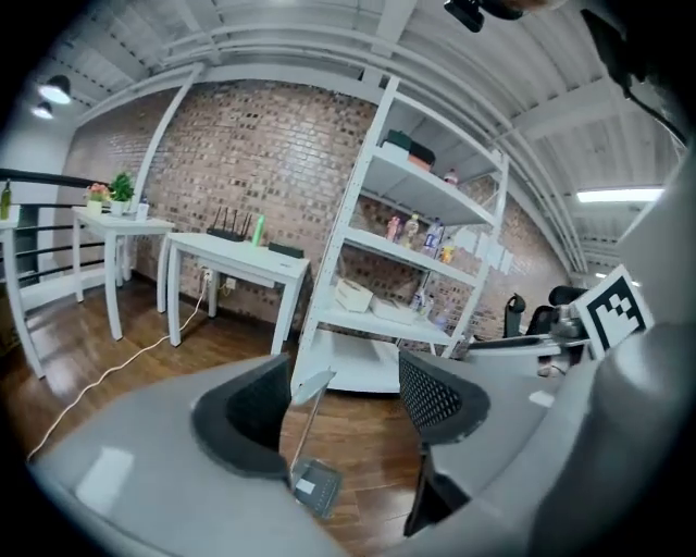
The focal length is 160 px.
From where this photo was taken, how far away is pixel (306, 209) (m)?

about 1.25 m

From where this photo was taken, how far away is pixel (383, 397) (m)?

about 1.04 m

From where this photo was taken, how far away is pixel (309, 172) (m)?

about 1.18 m

From where this photo was taken, how far away is pixel (434, 264) (m)?

about 0.81 m

From where this photo was taken, how far away is pixel (230, 324) (m)?

about 1.25 m

From where this photo was taken, how far away is pixel (334, 215) (m)?

about 1.29 m

In three-dimensional space, how far apart are pixel (383, 397) and pixel (230, 324) (m)?

about 1.41 m

